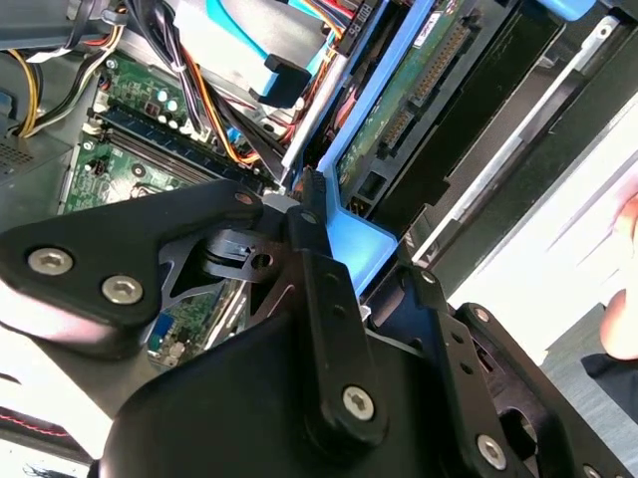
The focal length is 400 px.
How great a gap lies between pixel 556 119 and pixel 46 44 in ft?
0.853

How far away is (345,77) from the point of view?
0.176m

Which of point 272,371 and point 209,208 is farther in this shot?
point 209,208

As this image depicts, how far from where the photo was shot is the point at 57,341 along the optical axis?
6.1 centimetres

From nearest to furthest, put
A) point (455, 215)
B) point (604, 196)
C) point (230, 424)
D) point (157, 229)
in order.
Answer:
point (230, 424)
point (157, 229)
point (455, 215)
point (604, 196)

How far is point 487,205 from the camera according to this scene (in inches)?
6.89

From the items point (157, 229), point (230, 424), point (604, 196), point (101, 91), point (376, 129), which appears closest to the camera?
point (230, 424)

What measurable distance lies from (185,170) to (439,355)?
287 mm

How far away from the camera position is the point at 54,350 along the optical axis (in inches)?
2.42

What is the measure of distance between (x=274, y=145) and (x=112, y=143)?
149 mm

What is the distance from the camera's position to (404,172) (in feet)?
0.453

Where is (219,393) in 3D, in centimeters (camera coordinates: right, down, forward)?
(-1.5, 2.4, 6.1)

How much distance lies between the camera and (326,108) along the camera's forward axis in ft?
0.598

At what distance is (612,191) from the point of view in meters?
0.356

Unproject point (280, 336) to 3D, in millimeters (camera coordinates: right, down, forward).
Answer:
(-7, 19, 77)

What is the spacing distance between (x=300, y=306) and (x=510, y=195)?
131mm

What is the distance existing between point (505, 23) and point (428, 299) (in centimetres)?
8.7

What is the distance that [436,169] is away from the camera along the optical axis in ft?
0.449

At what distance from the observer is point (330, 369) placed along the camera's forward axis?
6.6 centimetres

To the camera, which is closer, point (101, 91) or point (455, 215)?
point (455, 215)

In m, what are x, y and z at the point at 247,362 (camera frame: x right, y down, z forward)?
(-0.012, 0.022, 0.068)

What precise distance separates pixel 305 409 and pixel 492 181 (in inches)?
5.76

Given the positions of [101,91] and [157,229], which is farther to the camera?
[101,91]
